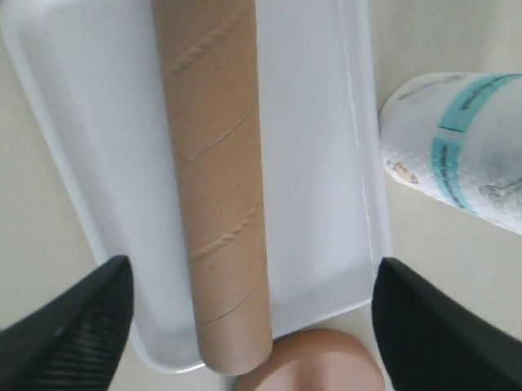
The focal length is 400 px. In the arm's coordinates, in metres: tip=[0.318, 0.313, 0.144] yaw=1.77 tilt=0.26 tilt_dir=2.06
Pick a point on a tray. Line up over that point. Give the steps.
Tray: pixel (84, 54)
Where the gripper would land: (210, 189)
Gap right in the image: about -0.060 m
Gap up in the image: about 0.064 m
Image right, in the arm's axes = (cos(yaw), sin(yaw)) = (cos(1.77), sin(1.77)) = (-0.198, 0.980)
Image up, in the arm's axes = (-sin(yaw), cos(yaw)) = (-0.980, -0.198)
Move = gap right * image right + gap up * image up = -0.060 * (-0.198, 0.980) + 0.064 * (-0.980, -0.198) = (-0.051, -0.071) m
Target = tip + move = (0.318, 0.313) + (-0.051, -0.071) = (0.267, 0.242) m
Length of the move = sqrt((-0.051)^2 + (-0.071)^2) = 0.087 m
Already lined up (within 0.02 m)? 0.087 >= 0.02, so no
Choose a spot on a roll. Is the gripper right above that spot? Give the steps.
Roll: pixel (207, 46)
Where the gripper would land: (210, 189)
Gap right in the image: about -0.001 m
Gap up in the image: about 0.070 m
Image right, in the arm's axes = (cos(yaw), sin(yaw)) = (cos(1.77), sin(1.77)) = (-0.198, 0.980)
Image up, in the arm's axes = (-sin(yaw), cos(yaw)) = (-0.980, -0.198)
Move = gap right * image right + gap up * image up = -0.001 * (-0.198, 0.980) + 0.070 * (-0.980, -0.198) = (-0.068, -0.015) m
Target = tip + move = (0.318, 0.313) + (-0.068, -0.015) = (0.250, 0.298) m
Length of the move = sqrt((-0.068)^2 + (-0.015)^2) = 0.070 m
Lined up (within 0.02 m)? 0.070 >= 0.02, so no
